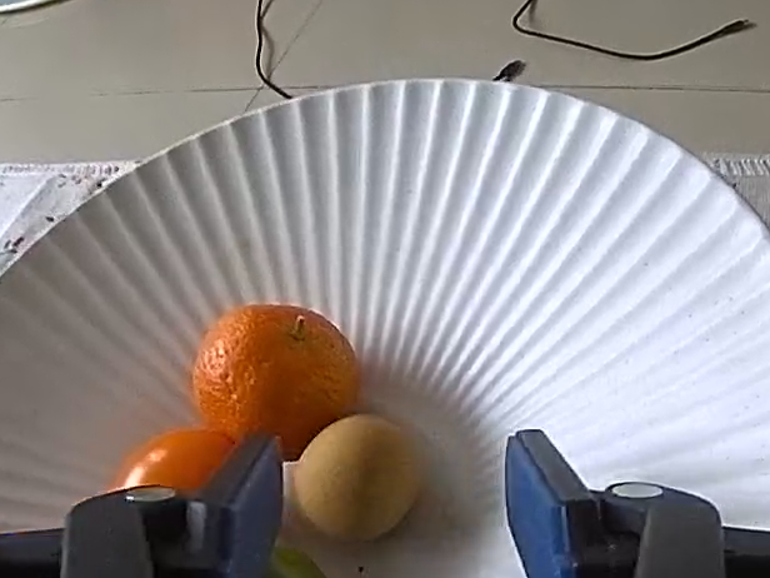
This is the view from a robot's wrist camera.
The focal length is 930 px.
<question>Copying the photo's arrangement of the yellow-orange tomato at 160,456 and the large orange at 278,370 onto a shelf, which side would the yellow-orange tomato at 160,456 occupy, left or right?</question>
<answer>Left</answer>
<question>To check whether a tray fits between them, you run a ruler from the yellow-orange tomato at 160,456 toward the large orange at 278,370. Which way in the picture does it point, left or right?</question>
<answer>Right</answer>
